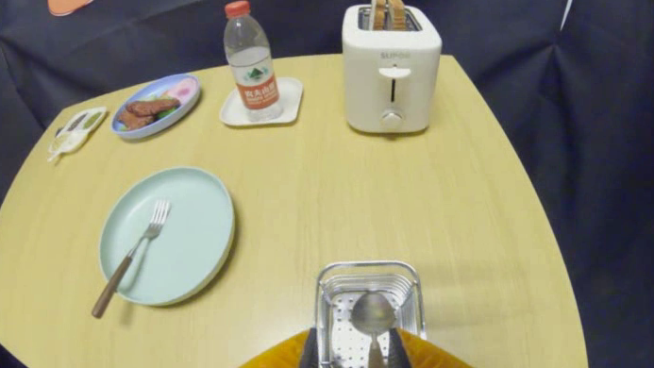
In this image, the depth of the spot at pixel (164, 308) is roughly 28.8cm.
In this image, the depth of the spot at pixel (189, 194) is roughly 39.4cm.
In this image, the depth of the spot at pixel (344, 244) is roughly 33.3cm.
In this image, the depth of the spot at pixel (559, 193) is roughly 69.5cm.
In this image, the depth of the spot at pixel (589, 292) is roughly 53.7cm.
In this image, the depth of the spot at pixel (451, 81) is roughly 54.0cm.
